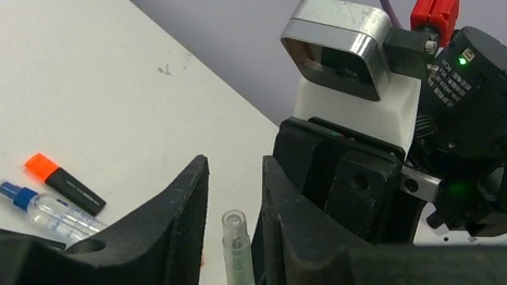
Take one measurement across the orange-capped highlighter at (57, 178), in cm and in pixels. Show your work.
Actual size ≈ 10.6 cm
Opposite edges: (29, 159), (101, 209)
Apparent size = √((101 - 29)² + (209 - 159)²) = 88 px
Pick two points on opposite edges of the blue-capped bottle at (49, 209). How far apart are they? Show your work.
Actual size ≈ 3.6 cm
Opposite edges: (39, 227), (57, 197)
Apparent size = √((57 - 39)² + (227 - 197)²) = 35 px
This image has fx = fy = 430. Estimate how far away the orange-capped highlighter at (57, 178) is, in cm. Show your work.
Distance = focal length · actual size / apparent size = 430 · 10.6 / 88 = 51.8 cm
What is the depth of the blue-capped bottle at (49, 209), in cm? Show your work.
Distance = focal length · actual size / apparent size = 430 · 3.6 / 35 = 44.2 cm
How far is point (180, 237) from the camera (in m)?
0.095
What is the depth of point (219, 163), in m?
0.671
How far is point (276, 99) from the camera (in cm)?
84.7
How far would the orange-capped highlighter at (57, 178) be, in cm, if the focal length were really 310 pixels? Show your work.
Distance = focal length · actual size / apparent size = 310 · 10.6 / 88 = 37.3 cm
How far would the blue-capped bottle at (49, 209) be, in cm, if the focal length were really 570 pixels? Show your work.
Distance = focal length · actual size / apparent size = 570 · 3.6 / 35 = 58.6 cm
